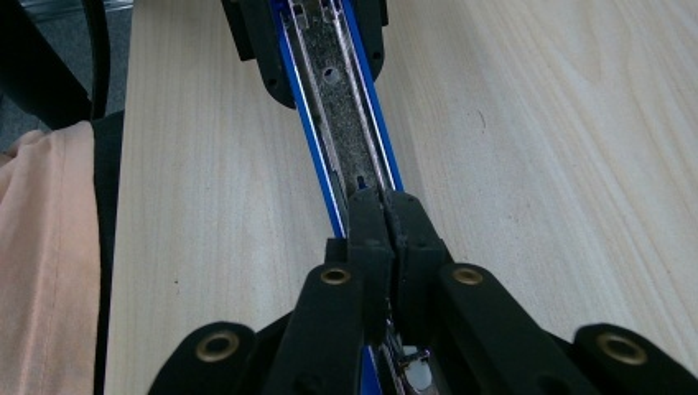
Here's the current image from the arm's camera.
### Please report the distance between the lens and pixel (339, 195). I need it in cm. Leave out the unit.
10.8

### Work out how far pixel (32, 359) is from pixel (348, 267). I need it in cm. Leave out the unit.
14.9

### I'd like the distance from the camera to pixel (283, 76). I need it in cm. Leave out the unit.
10.0

### Report the depth value at pixel (374, 260). I need it in cm. Leave out the unit.
7.6

